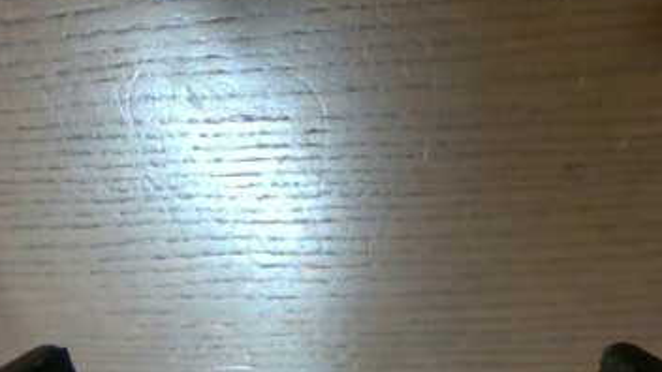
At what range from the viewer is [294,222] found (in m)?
0.159

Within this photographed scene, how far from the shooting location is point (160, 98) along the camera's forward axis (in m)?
0.139

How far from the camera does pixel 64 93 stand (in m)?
0.139

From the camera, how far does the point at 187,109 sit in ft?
0.461

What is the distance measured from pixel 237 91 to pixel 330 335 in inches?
3.25

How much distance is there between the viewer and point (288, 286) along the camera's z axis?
17.2 centimetres

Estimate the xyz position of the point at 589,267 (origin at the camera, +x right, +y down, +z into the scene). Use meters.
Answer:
(0.069, 0.022, 0.165)

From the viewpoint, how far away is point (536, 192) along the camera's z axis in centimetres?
15.1

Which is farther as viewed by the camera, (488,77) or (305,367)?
(305,367)

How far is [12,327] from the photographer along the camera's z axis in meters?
0.185

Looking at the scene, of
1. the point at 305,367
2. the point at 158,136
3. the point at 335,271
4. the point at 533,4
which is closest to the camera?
the point at 533,4

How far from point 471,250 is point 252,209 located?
5.8 centimetres

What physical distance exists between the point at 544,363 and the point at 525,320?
21 millimetres

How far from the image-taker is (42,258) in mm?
168

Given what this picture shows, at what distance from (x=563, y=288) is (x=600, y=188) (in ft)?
0.111

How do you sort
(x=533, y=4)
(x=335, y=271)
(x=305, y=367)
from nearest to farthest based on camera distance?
1. (x=533, y=4)
2. (x=335, y=271)
3. (x=305, y=367)

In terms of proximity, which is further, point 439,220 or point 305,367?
point 305,367

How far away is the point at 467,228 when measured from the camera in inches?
6.23

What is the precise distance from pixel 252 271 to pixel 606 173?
0.094 m

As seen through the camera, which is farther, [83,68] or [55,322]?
[55,322]

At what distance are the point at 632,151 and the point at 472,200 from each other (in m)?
0.039

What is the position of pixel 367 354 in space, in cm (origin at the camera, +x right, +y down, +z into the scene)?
(1.1, 5.1, 18.7)

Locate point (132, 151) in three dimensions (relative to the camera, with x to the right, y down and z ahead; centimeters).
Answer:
(-4.8, -0.9, 14.7)
